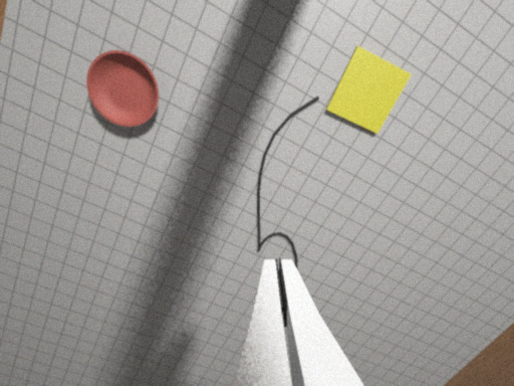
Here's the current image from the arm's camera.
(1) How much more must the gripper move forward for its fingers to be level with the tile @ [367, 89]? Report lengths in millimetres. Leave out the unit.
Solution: 229
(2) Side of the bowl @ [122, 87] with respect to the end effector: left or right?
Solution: left
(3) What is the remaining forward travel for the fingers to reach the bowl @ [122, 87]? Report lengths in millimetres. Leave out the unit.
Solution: 218
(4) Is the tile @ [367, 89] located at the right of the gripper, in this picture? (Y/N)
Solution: Y
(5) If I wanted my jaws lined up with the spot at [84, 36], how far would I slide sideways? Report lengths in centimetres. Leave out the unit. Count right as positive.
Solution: -23.1
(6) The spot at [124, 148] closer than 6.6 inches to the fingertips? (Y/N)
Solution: N
